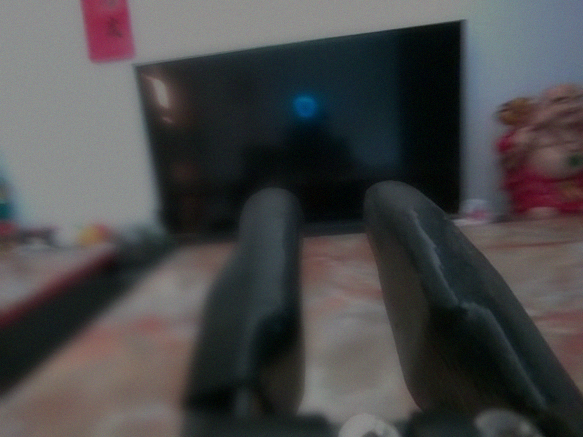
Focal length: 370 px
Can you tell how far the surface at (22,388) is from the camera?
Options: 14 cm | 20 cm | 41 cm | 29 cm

41 cm

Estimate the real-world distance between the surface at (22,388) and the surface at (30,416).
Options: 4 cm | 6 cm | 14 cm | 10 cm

6 cm

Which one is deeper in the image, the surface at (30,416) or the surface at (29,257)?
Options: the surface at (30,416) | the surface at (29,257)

the surface at (29,257)

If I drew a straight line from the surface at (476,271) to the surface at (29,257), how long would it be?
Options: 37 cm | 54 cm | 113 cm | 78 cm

113 cm

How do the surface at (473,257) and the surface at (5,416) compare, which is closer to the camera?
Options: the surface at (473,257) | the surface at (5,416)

the surface at (473,257)

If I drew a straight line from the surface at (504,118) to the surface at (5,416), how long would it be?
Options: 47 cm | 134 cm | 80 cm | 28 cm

134 cm

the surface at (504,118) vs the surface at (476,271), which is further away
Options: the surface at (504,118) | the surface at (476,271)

the surface at (504,118)

